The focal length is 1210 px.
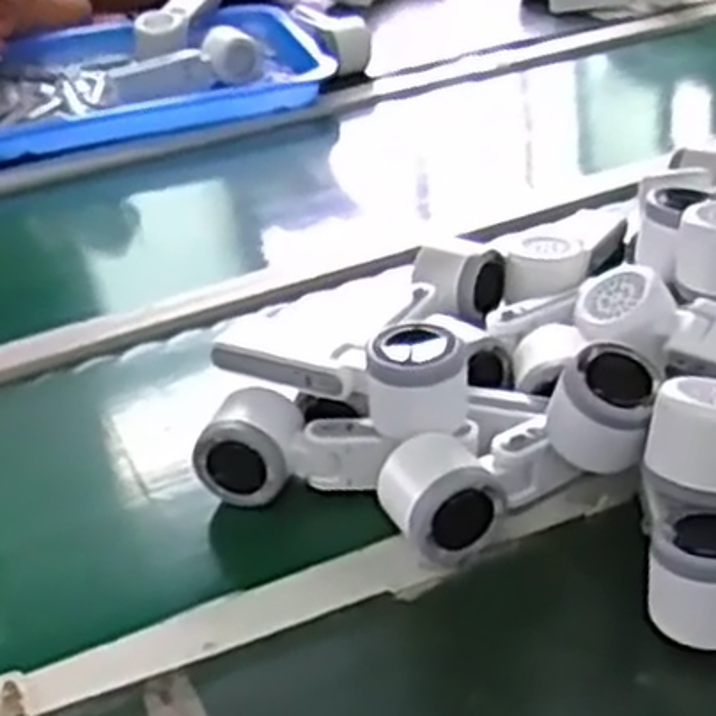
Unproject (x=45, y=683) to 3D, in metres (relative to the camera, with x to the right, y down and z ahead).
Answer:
(-0.160, 0.166, 0.624)

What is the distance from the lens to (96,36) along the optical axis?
4.661 ft

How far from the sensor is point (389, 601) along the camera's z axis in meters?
0.650

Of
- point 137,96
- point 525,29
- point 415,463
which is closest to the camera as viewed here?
point 415,463

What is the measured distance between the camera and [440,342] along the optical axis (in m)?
0.686

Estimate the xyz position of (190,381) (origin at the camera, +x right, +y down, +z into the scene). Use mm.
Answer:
(-119, 17, 866)

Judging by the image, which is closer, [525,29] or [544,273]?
[544,273]

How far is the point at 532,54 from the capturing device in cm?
138.6

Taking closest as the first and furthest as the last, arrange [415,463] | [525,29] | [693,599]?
[693,599], [415,463], [525,29]

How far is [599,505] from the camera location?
0.700 meters

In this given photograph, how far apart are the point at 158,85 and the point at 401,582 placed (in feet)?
2.655

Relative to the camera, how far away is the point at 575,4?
58.44 inches

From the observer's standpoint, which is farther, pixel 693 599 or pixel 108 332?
pixel 108 332

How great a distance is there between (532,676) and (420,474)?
12.6cm

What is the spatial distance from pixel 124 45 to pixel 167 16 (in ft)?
0.199

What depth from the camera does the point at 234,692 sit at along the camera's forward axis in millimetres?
608

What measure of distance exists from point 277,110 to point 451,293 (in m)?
0.495

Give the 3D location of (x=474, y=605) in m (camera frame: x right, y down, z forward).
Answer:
(0.062, 0.132, 0.644)

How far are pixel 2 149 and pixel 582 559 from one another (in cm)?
79.1

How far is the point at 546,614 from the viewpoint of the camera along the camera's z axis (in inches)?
25.04

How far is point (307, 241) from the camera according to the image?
1.872 meters

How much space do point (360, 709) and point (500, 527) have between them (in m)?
0.138

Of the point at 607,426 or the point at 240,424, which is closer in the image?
the point at 607,426
